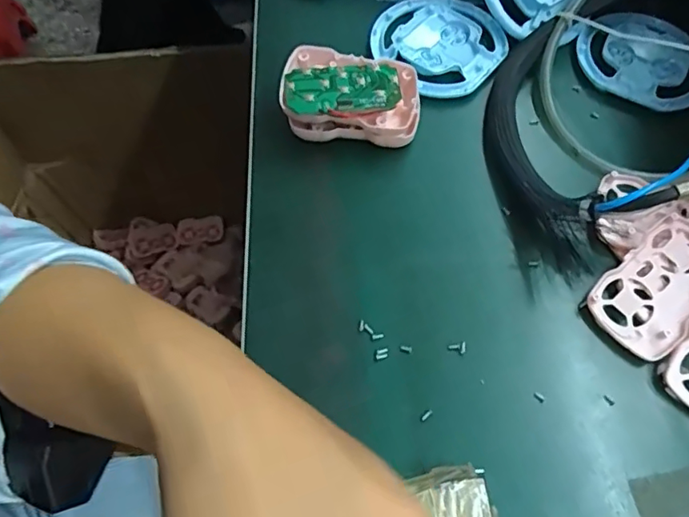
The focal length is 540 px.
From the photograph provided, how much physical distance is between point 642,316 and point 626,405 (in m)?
0.052

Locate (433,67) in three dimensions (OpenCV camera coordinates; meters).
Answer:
(0.069, -0.148, 0.406)

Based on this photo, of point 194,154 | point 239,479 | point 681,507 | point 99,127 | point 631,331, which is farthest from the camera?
point 194,154

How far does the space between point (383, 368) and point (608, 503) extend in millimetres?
136

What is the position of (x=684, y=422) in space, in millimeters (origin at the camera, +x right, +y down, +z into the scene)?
(192, 93, 294)

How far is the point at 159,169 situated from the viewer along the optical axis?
99.8cm

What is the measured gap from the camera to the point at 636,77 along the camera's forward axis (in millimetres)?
396

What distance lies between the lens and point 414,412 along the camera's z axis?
0.302m

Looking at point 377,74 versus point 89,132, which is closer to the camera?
point 377,74

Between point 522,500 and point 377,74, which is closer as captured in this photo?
point 522,500

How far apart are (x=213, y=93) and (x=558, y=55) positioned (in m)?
0.559

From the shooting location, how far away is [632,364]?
314 mm

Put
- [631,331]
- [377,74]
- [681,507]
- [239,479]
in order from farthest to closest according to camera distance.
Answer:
[377,74] → [631,331] → [681,507] → [239,479]

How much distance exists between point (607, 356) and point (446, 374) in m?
0.100

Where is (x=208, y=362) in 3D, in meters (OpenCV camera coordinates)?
(-0.042, 0.032, 0.180)

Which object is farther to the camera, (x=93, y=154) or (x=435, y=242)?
(x=93, y=154)

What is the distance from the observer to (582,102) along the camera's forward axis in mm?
395

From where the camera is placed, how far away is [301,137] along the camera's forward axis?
14.84 inches

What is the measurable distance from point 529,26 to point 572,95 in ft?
0.216

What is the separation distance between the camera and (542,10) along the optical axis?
0.400m

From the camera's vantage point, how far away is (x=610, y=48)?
16.07 inches

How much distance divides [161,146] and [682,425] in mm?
864

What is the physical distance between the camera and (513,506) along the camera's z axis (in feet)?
0.920
